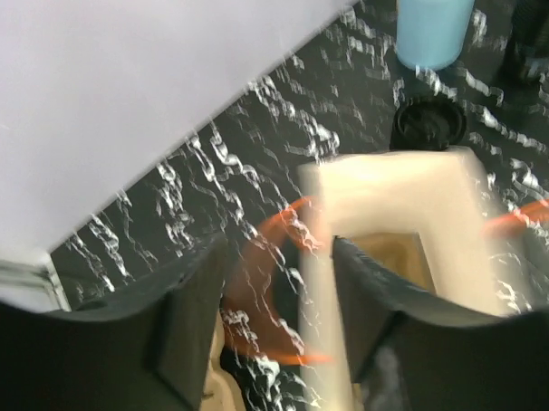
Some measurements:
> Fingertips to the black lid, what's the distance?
39.8cm
